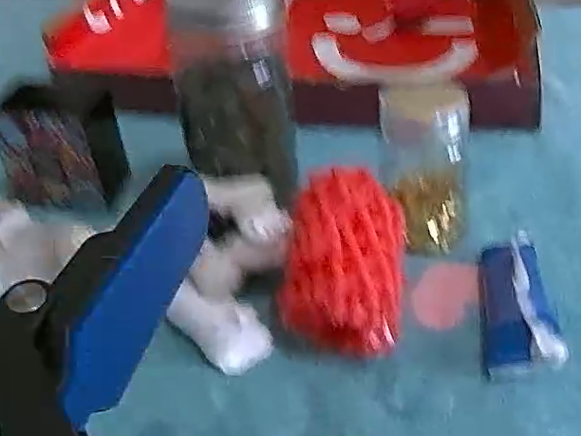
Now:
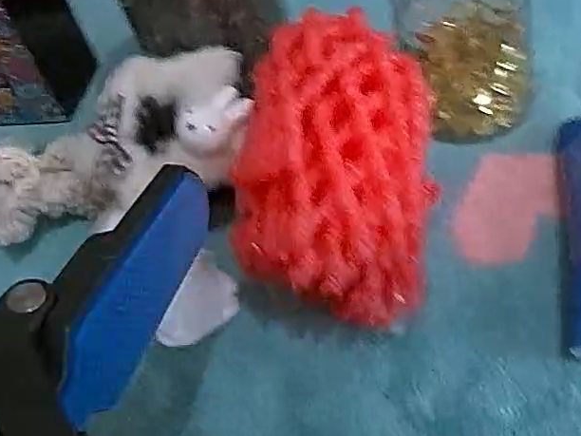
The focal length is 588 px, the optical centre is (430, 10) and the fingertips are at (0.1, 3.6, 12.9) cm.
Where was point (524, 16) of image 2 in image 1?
[463, 177]
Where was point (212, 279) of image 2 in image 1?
[254, 328]
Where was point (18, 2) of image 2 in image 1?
[91, 120]
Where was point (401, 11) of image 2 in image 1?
[384, 169]
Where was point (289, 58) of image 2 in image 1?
[326, 193]
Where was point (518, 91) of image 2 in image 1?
[456, 227]
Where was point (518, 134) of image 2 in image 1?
[454, 252]
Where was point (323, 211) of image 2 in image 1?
[350, 282]
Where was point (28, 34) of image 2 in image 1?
[93, 145]
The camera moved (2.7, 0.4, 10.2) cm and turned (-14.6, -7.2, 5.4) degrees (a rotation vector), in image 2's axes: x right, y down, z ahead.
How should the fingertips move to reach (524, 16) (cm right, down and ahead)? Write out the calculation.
Same point in image 1: (463, 177)
Lens distortion: too large to triangulate
Depth by eye ≈ 17.8 cm
Right of the camera = (x − centre x) × depth ÷ focal length = (524 − 430) × 17.8 ÷ 588 = 2.8 cm
Down from the camera = (y − centre y) × depth ÷ focal length = (16 − 10) × 17.8 ÷ 588 = 0.2 cm
Offset = (right, down, depth) − fingertips = (2.8, 0.2, 17.8) − (0.1, 3.6, 12.9) = (2.7, -3.4, 4.9) cm
Between the fingers? no
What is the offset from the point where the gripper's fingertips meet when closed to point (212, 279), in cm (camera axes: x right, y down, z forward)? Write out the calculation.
Same point in image 1: (254, 328)
Lens distortion: significant, but it mostly cancels in the depth
Without the rotation = (254, 328) rotated by (14.6, 7.2, -5.4) degrees = (365, 159)
Parallax in x = 365 − 212 = 153 px
Pixels from centre = 365 − 430 = -65 px
Depth = (focal length × move right − pixels from centre × move ahead) ÷ parallax = (588 × 2.7 − (-65) × 10.2) ÷ 153 = (1587.6 − (-663)) ÷ 153 = 2250.6 ÷ 153 = 14.7 cm
Right of the camera ≈ -6.2 cm
Down from the camera ≈ 7.7 cm
Offset = (right, down, depth) − fingertips = (-6.2, 7.7, 14.7) − (0.1, 3.6, 12.9) = (-6.3, 4.1, 1.8) cm
Between the fingers? no
